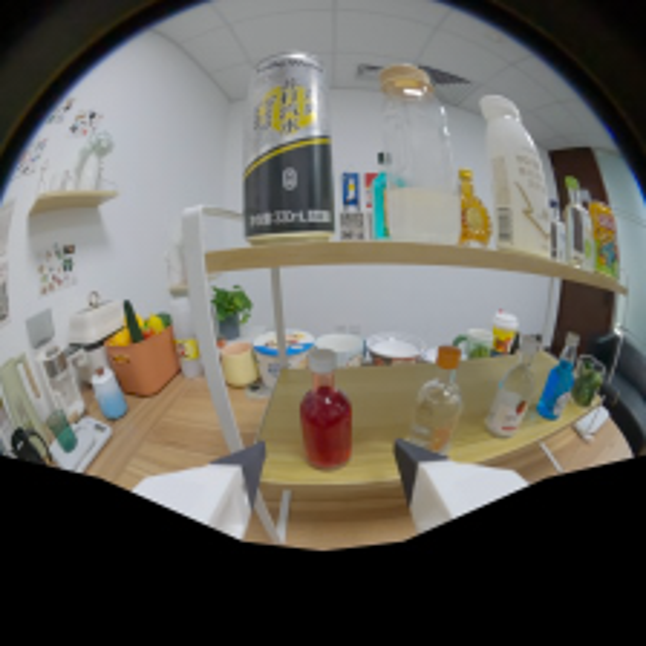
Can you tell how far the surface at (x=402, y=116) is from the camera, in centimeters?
About 10.8 cm.
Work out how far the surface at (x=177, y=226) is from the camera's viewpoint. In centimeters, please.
Somewhere near 116.8 cm.
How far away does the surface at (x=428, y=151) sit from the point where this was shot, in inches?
Depth: 4.4 in.
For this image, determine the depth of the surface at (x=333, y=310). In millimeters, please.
It's 2018 mm away.
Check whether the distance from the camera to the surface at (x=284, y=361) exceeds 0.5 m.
No.
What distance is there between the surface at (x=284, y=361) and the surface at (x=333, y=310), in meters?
Just about 1.683 m.
